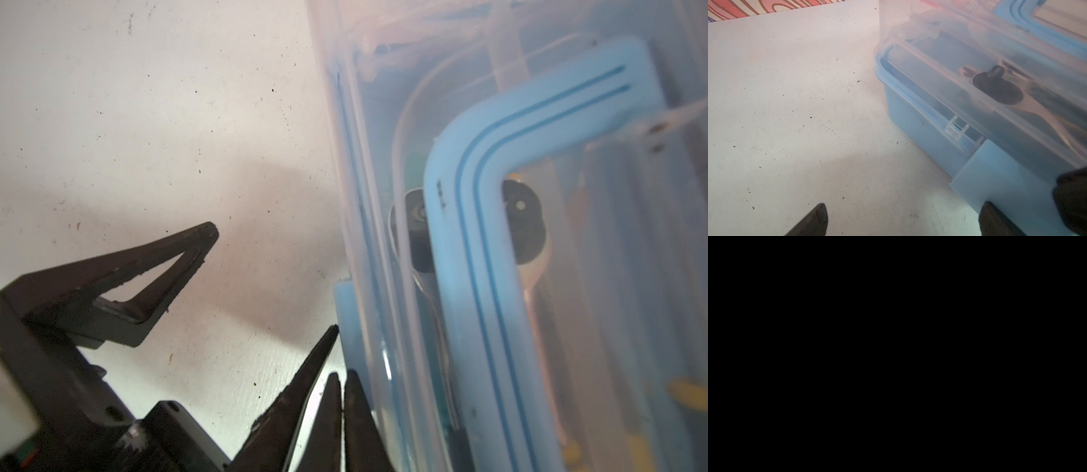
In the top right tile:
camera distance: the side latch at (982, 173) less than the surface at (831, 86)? Yes
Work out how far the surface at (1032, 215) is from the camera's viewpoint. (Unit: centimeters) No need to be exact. I'd say 8cm.
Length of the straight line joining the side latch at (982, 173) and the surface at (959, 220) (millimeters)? Just about 80mm.
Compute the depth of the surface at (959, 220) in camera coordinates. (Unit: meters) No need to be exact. The depth is 0.15m.
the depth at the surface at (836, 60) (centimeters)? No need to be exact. It's about 26cm away.
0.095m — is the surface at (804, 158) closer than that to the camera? No
